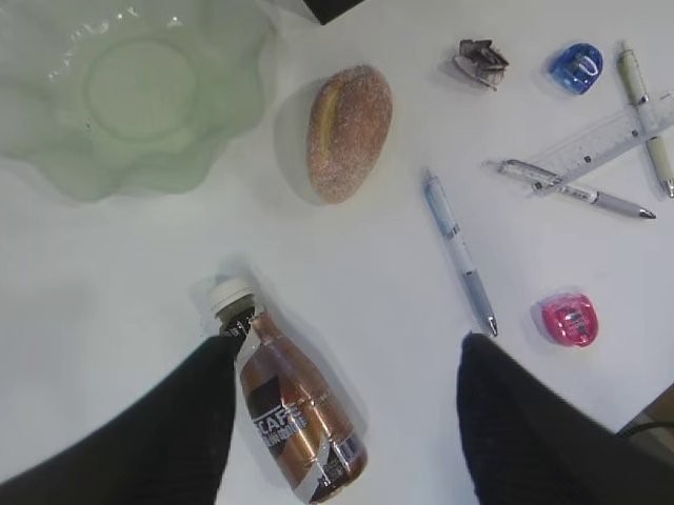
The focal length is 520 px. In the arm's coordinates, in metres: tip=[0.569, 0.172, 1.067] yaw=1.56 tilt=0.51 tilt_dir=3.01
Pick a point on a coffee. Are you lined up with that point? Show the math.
Coffee: at (296, 416)
Going straight down, the gripper lands at: (314, 326)
Error right in the picture: about -0.013 m
Error up in the picture: about -0.058 m
Picture right, in the arm's axes = (cos(yaw), sin(yaw)) = (cos(1.56), sin(1.56)) = (0.011, 1.000)
Picture up, in the arm's axes = (-sin(yaw), cos(yaw)) = (-1.000, 0.011)
Move = error right * picture right + error up * picture up = -0.013 * (0.011, 1.000) + (-0.058) * (-1.000, 0.011) = (0.058, -0.014) m
Target = tip + move = (0.569, 0.172) + (0.058, -0.014) = (0.627, 0.158) m
Length of the move = sqrt(0.058^2 + (-0.014)^2) = 0.060 m
Lined up (within 0.02 m)? 0.060 >= 0.02, so no
